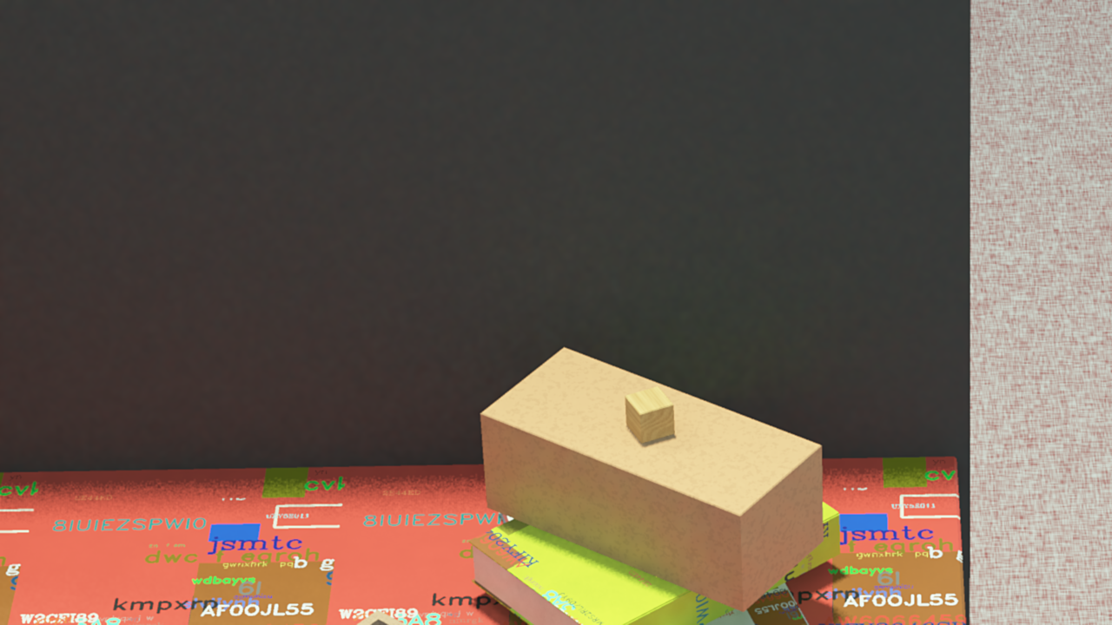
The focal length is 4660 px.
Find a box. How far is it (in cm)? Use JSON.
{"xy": [658, 495], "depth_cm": 318.0}
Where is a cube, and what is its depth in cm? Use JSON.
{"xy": [650, 414], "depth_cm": 320.3}
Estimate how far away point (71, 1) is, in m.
3.22
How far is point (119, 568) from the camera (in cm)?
334.6
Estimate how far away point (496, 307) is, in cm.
335.2
